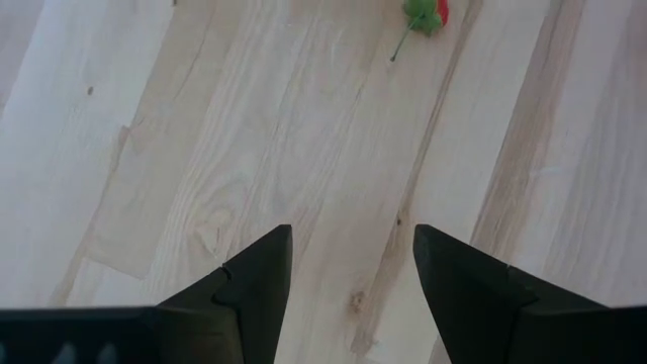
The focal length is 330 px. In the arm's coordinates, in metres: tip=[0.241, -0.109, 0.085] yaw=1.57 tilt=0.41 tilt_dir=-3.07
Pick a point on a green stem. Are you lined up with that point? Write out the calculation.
Green stem: at (411, 24)
Where the gripper would land: (348, 224)
Gap right in the image ≈ 0.042 m
Gap up in the image ≈ 0.126 m
Image right, in the arm's axes = (cos(yaw), sin(yaw)) = (cos(1.57), sin(1.57)) = (0.001, 1.000)
Image up, in the arm's axes = (-sin(yaw), cos(yaw)) = (-1.000, 0.001)
Move = gap right × image right + gap up × image up = 0.042 × (0.001, 1.000) + 0.126 × (-1.000, 0.001) = (-0.126, 0.042) m
Goal = tip + move = (0.241, -0.109) + (-0.126, 0.042) = (0.115, -0.067) m
Distance to move = √((-0.126)² + 0.042²) = 0.133 m
Lined up (within 0.02 m)? 0.133 ≥ 0.02, so no
